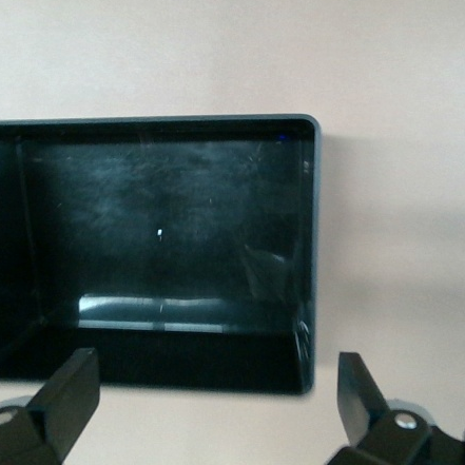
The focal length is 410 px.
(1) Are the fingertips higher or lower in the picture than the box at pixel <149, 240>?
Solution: In the picture, the fingertips appear lower than the box at pixel <149, 240>.
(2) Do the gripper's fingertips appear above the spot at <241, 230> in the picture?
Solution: No.
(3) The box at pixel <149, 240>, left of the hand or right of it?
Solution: Should be left.
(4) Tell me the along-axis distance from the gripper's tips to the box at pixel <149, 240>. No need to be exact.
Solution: About 27 cm, forward only.
